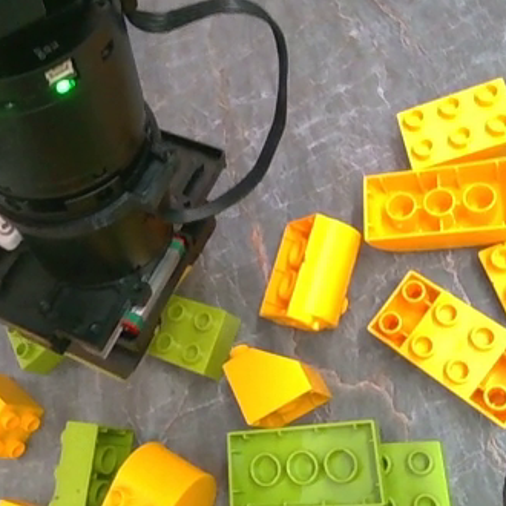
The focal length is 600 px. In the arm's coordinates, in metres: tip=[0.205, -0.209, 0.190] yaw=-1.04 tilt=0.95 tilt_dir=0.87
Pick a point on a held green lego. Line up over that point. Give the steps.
Held green lego: pixel (198, 335)
Going straight down, the gripper lands at: (409, 485)
Gap right in the picture ~ -0.089 m
Gap up in the picture ~ 0.068 m
Picture right, in the arm's axes = (cos(yaw), sin(yaw)) = (cos(-1.04), sin(-1.04)) = (0.506, -0.862)
Picture up, in the arm's axes = (-sin(yaw), cos(yaw)) = (0.862, 0.506)
Move = gap right * picture right + gap up * picture up = -0.089 * (0.506, -0.862) + 0.068 * (0.862, 0.506) = (0.014, 0.111) m
New position = tip + move = (0.205, -0.209) + (0.014, 0.111) = (0.219, -0.098) m
Length of the move = sqrt(0.014**2 + 0.111**2) = 0.112 m
Already lined up (within 0.02 m)? 0.112 >= 0.02, so no
